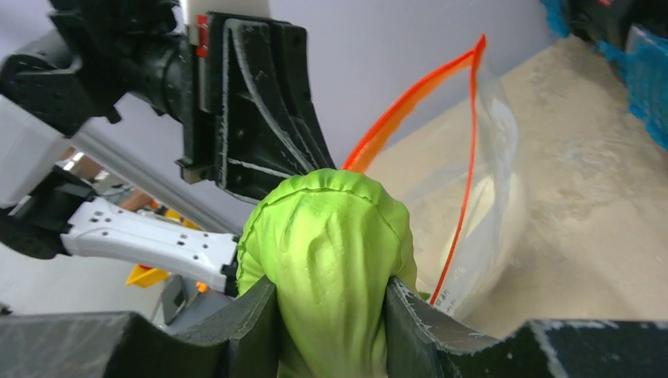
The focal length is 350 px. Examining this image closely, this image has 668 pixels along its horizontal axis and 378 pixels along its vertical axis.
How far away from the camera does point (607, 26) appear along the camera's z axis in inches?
11.09

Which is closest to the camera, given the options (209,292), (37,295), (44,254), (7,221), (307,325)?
(307,325)

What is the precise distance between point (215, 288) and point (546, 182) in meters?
0.423

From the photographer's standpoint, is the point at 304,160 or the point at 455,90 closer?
the point at 304,160

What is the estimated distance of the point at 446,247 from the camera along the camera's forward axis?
430 mm

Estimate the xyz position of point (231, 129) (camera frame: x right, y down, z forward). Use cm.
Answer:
(-5.8, -3.4, 19.8)

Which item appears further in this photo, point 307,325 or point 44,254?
point 44,254

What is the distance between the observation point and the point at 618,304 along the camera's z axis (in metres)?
0.279

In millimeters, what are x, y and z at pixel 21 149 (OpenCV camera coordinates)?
(-272, -34, 302)

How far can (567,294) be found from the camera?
30.8 cm

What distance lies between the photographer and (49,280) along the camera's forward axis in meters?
2.091

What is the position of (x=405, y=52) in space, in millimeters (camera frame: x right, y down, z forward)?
(117, -221, 559)

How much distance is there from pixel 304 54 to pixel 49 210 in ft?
1.276

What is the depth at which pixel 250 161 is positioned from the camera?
0.206 meters

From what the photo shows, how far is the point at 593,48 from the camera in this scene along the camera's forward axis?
0.464 meters

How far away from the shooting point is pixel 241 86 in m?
0.191

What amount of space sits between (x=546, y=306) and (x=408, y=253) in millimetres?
261

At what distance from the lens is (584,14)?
352 millimetres

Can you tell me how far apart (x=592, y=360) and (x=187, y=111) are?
20.7 centimetres

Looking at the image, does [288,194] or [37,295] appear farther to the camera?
[37,295]

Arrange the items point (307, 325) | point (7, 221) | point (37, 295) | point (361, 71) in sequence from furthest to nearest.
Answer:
point (37, 295) → point (361, 71) → point (7, 221) → point (307, 325)

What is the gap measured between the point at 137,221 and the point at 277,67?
0.342m

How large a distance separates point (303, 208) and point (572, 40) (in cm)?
56.8
